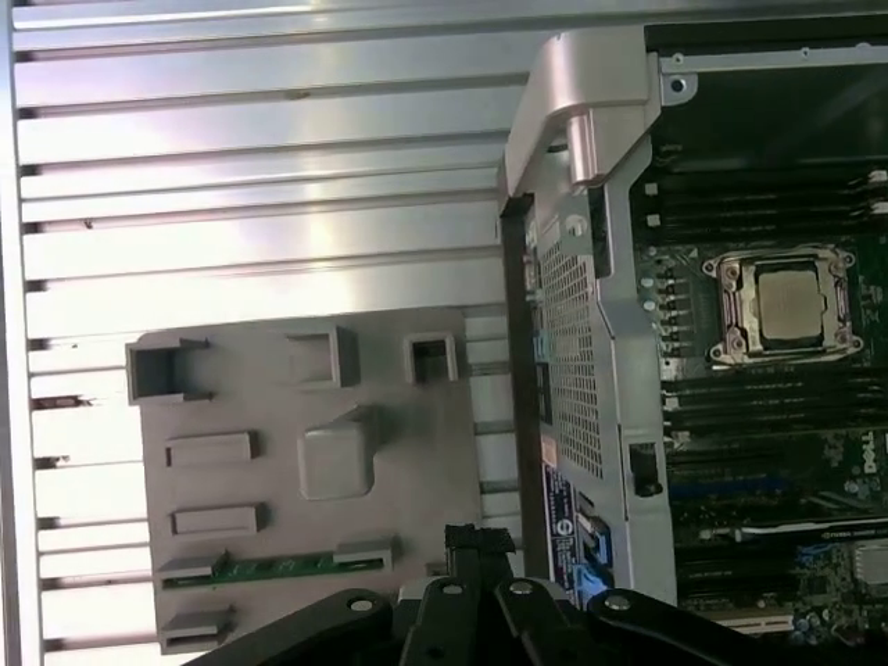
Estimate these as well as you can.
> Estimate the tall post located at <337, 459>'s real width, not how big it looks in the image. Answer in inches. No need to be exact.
1 inch
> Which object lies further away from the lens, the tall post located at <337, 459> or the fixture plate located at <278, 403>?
the fixture plate
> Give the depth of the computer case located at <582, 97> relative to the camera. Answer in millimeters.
207 millimeters
